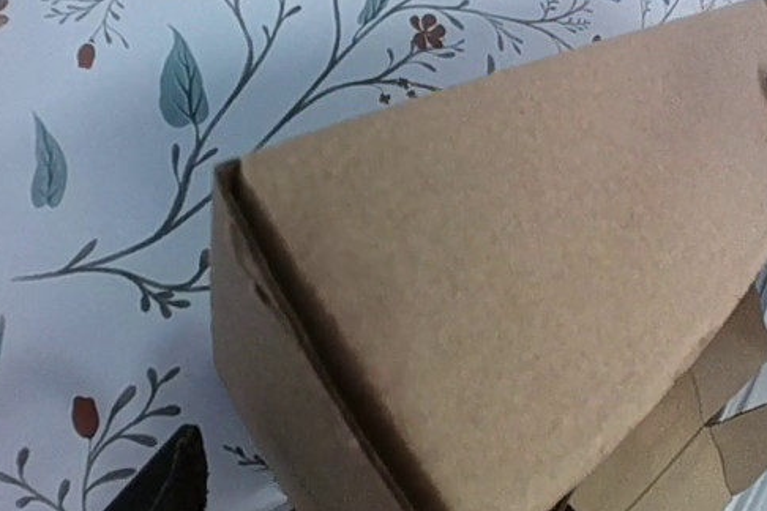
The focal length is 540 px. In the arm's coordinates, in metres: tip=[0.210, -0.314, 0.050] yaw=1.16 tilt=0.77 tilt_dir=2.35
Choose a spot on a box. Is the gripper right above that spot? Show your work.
Box: pixel (471, 279)
Spot straight below the gripper: (277, 413)
Error right in the image ~ -0.003 m
Error up in the image ~ 0.030 m
Image right, in the arm's axes = (cos(yaw), sin(yaw)) = (cos(1.16), sin(1.16)) = (0.399, 0.917)
Image up, in the arm's axes = (-sin(yaw), cos(yaw)) = (-0.917, 0.399)
Move = error right * image right + error up * image up = -0.003 * (0.399, 0.917) + 0.030 * (-0.917, 0.399) = (-0.029, 0.009) m
Goal = tip + move = (0.210, -0.314) + (-0.029, 0.009) = (0.181, -0.305) m
Length of the move = sqrt((-0.029)**2 + 0.009**2) = 0.030 m
Lined up (within 0.02 m)? 0.030 >= 0.02, so no
